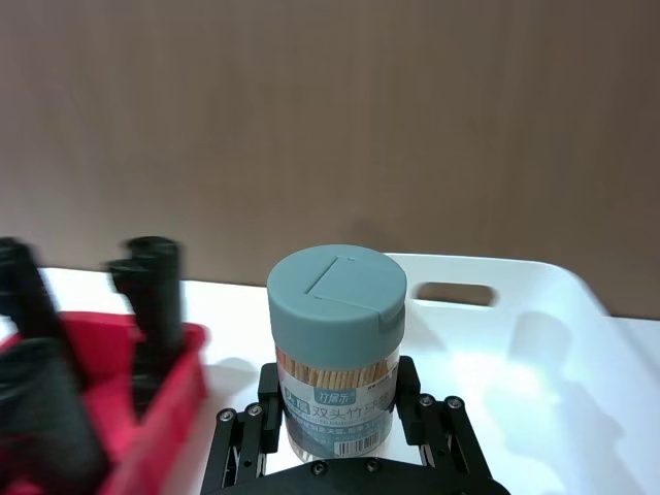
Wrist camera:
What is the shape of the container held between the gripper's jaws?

Cylindrical

Given point (277, 201) and point (448, 439), return the one closer to the camera.

Point (448, 439)

Tell me the distance from the viewpoint to the lid at (336, 290).

12.4 cm

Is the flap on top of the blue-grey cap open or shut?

Shut

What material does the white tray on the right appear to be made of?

The white tray appears to be made of smooth plastic.

